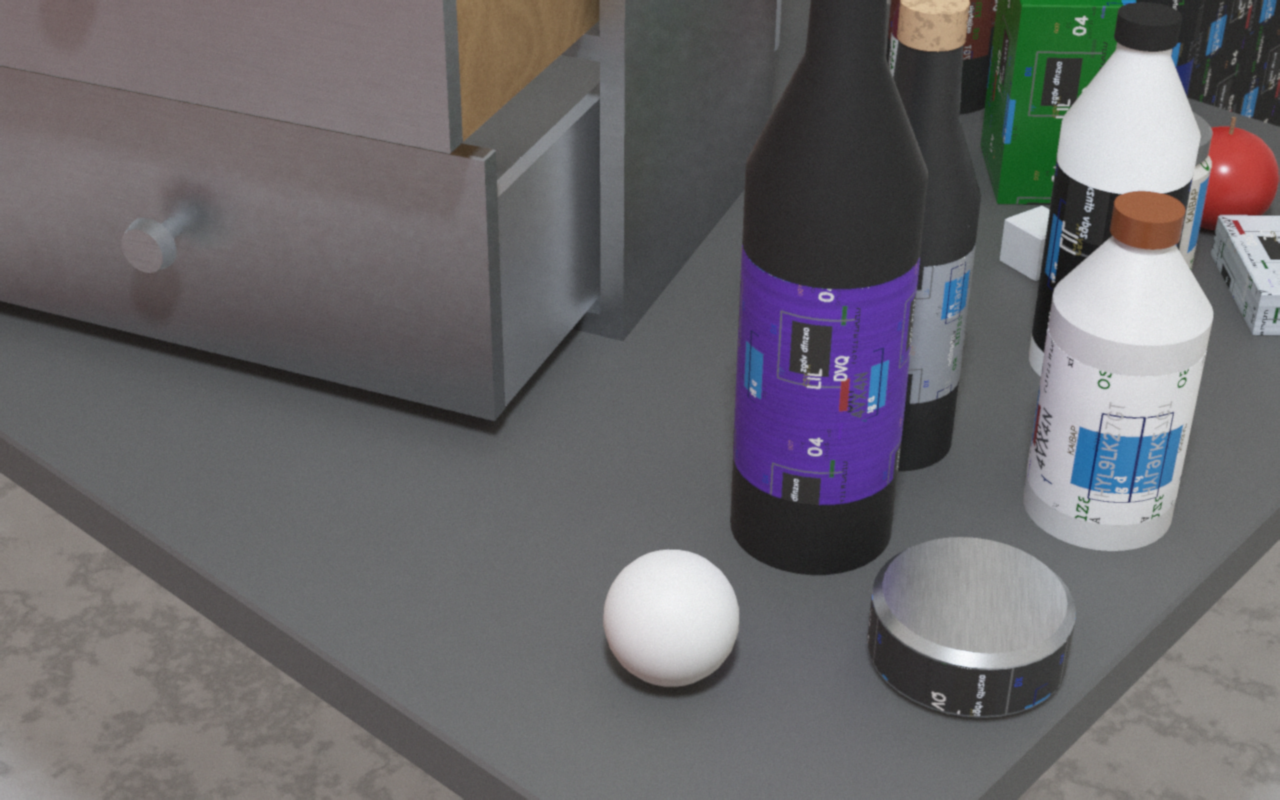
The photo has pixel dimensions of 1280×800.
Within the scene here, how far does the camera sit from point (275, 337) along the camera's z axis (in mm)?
966

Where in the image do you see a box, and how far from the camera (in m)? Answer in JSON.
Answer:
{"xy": [1039, 87], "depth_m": 1.123}

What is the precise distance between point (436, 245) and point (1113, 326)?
0.312 metres

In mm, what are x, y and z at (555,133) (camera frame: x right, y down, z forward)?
(-42, -133, 945)

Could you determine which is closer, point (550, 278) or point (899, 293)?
point (899, 293)

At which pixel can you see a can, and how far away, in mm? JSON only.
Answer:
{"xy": [970, 627], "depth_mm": 779}

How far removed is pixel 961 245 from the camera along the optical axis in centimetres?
87.0

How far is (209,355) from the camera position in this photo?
1.014 metres

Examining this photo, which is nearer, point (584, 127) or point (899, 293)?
point (899, 293)

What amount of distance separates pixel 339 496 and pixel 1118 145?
41.1cm

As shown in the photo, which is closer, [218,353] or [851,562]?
[851,562]

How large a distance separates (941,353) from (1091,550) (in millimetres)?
115

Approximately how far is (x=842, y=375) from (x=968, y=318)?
0.270 meters

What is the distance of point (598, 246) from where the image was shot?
102.6cm

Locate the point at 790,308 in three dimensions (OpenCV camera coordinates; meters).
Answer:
(0.063, -0.038, 0.791)

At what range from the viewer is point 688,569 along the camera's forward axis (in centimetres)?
77.6

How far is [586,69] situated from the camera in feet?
3.615

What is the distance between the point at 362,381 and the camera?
0.958 m

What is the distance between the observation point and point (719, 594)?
0.776 metres
